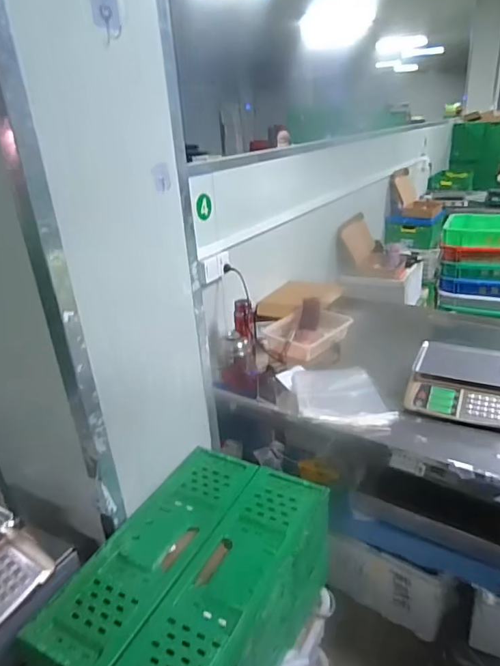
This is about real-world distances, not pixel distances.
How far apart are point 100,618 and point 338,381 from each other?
1.09 m

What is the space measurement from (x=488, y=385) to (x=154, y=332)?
1.10m

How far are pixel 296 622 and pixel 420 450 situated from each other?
61.3cm

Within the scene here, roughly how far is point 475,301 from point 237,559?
6.610ft

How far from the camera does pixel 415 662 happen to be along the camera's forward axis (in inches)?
62.67

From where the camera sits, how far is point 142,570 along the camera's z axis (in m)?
1.01

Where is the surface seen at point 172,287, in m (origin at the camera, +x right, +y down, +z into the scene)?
(-0.186, -0.109, 1.171)

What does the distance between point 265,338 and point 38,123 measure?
4.786 ft

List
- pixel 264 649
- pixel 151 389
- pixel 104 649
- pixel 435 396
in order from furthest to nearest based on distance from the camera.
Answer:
pixel 435 396, pixel 151 389, pixel 264 649, pixel 104 649

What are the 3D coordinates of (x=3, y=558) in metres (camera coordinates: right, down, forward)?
(-0.492, 0.454, 0.963)

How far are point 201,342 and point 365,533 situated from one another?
963mm

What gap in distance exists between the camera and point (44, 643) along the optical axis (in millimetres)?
871

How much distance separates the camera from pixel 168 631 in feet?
2.91

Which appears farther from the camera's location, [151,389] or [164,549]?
[151,389]

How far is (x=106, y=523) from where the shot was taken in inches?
44.54

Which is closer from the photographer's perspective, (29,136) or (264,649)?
(29,136)

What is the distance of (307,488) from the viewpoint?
1.20 metres

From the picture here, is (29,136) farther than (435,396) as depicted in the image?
No

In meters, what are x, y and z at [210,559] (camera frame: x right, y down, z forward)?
(-0.084, 0.503, 1.039)

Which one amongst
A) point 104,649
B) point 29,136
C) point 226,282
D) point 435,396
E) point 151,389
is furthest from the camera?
point 226,282

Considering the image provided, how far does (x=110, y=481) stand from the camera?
1082mm

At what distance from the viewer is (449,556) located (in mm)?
1480

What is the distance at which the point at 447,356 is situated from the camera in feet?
5.51
